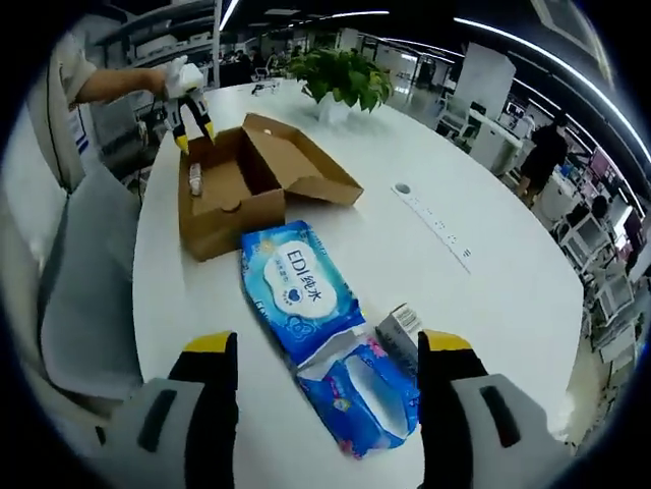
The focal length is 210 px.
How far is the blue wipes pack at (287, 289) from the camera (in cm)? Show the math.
Real span ≈ 11.2 cm
Edge pixels: (257, 309), (332, 261)
Span in the image = √((332 - 257)² + (309 - 261)²) = 89 px
Depth = focal length · real span / span in the image = 210 · 11.2 / 89 = 26.4 cm
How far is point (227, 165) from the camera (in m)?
0.473
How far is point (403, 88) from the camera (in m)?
4.466
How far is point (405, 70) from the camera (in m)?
4.127
